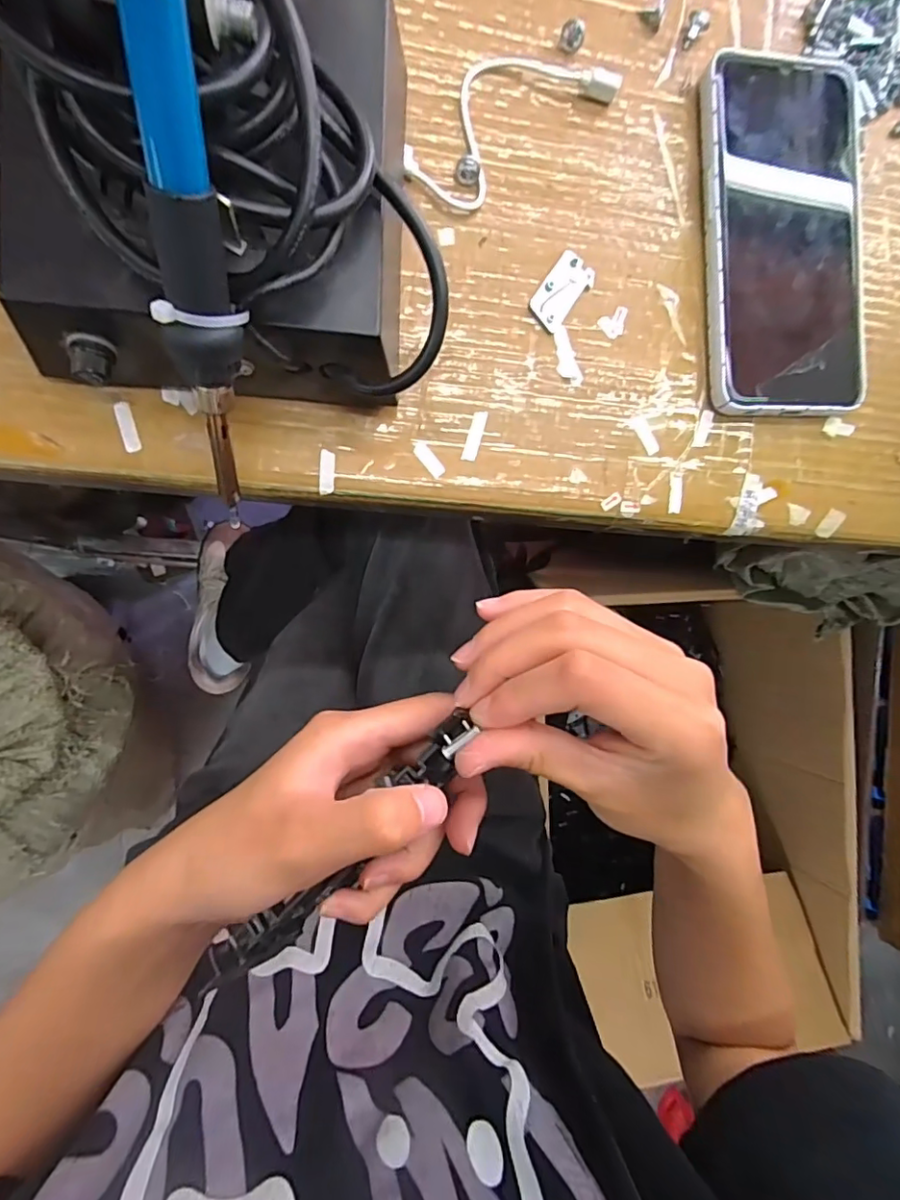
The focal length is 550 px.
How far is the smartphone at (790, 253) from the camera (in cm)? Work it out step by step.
Edge pixels: (777, 55), (786, 414)
Real size parallel to the image plane ≈ 17.4 cm
Apparent size = sqrt((786 - 777)^2 + (414 - 55)^2) = 359 px
Distance = focal length * real size / apparent size = 550 * 17.4 / 359 = 26.7 cm
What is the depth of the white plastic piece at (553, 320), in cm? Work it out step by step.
Edge pixels: (575, 253), (560, 376)
Real size parallel to the image plane ≈ 5.7 cm
Apparent size = sqrt((575 - 560)^2 + (376 - 253)^2) = 124 px
Distance = focal length * real size / apparent size = 550 * 5.7 / 124 = 25.3 cm
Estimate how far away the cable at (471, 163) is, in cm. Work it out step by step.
Edge pixels: (437, 202), (605, 68)
Real size parallel to the image plane ≈ 9.6 cm
Apparent size = sqrt((605 - 437)^2 + (202 - 68)^2) = 215 px
Distance = focal length * real size / apparent size = 550 * 9.6 / 215 = 24.6 cm
